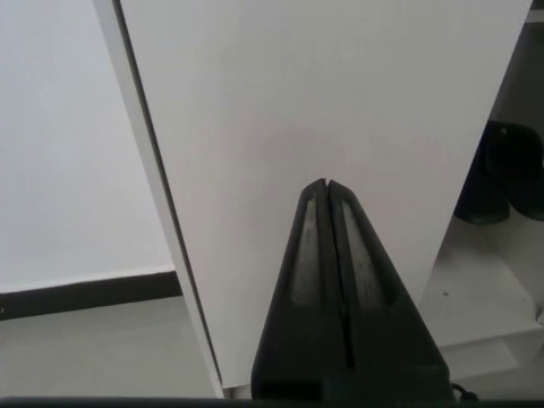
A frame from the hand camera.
Depth comparison of the surface at (x=13, y=212) and the surface at (x=149, y=28): the farther is the surface at (x=13, y=212).
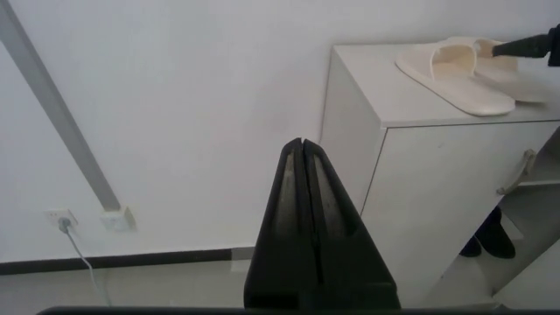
Depth comparison of the surface at (x=296, y=76) and the surface at (x=121, y=293): the farther is the surface at (x=121, y=293).
